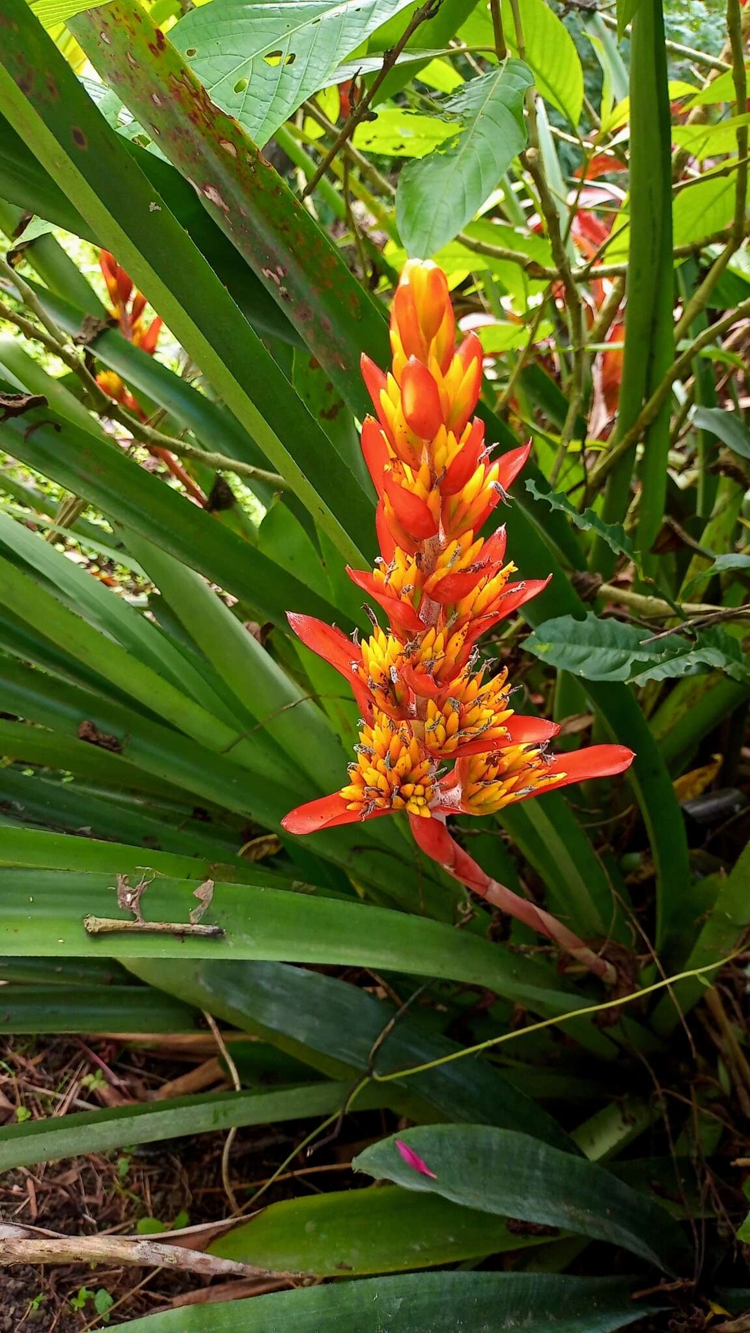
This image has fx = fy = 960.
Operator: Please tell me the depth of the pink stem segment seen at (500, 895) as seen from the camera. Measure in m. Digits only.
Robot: 0.460
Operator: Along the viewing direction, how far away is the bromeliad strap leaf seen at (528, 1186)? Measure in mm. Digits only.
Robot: 518
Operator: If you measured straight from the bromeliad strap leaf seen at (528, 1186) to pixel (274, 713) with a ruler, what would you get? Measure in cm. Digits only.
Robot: 31.6
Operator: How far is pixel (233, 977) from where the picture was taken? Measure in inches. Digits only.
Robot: 23.1
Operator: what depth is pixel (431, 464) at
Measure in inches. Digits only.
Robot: 12.9
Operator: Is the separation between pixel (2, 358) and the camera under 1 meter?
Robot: Yes
